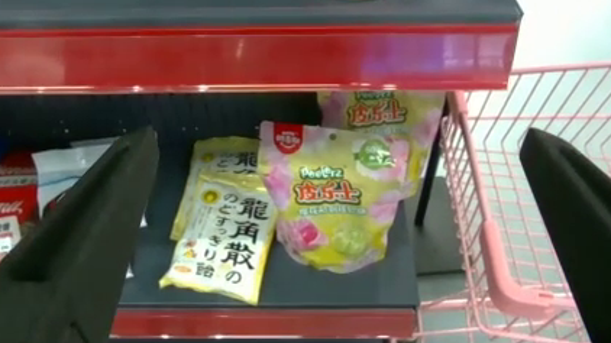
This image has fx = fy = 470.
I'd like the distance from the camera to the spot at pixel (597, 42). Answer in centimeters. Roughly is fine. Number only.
182

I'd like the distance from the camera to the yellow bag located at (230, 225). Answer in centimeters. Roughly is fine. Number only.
67

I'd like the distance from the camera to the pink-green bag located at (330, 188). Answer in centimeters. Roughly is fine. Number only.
56

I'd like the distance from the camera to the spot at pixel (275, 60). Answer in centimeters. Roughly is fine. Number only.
29

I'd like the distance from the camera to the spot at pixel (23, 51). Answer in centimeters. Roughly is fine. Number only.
28

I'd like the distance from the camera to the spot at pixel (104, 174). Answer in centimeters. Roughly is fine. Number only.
10

